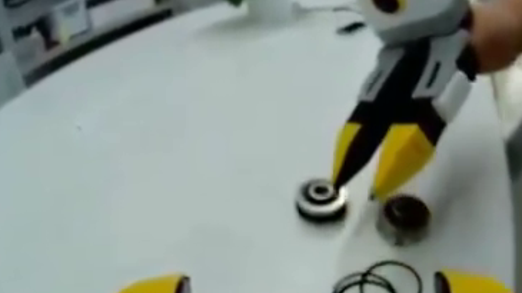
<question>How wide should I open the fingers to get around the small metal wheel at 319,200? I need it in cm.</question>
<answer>Approximately 4.0 cm</answer>
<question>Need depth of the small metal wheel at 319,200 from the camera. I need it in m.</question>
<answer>Approximately 0.234 m</answer>
